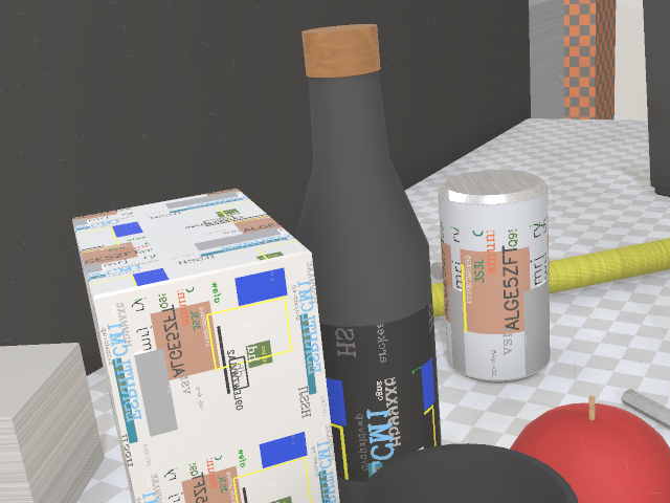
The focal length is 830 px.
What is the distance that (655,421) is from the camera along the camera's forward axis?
45.5 cm

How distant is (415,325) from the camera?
0.346 m

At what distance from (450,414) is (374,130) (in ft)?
0.715

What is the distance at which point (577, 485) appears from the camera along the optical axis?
0.319m

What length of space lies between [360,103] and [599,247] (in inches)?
18.01

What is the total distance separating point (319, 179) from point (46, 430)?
0.639 ft

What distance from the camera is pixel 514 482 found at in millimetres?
300

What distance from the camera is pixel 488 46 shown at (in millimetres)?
1124

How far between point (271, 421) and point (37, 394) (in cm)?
17.9

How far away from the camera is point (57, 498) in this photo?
0.418 meters

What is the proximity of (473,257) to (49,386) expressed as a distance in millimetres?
244

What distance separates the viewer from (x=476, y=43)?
1091 millimetres

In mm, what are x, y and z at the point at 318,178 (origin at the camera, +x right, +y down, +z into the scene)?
(-7, -30, 337)

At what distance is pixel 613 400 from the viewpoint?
480 millimetres

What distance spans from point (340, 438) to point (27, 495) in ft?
0.509

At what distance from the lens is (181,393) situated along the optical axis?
26.0 cm

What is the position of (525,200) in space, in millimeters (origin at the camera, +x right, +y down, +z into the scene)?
(109, -29, 473)

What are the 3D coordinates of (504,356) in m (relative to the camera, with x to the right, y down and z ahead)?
(0.103, 0.064, 0.502)
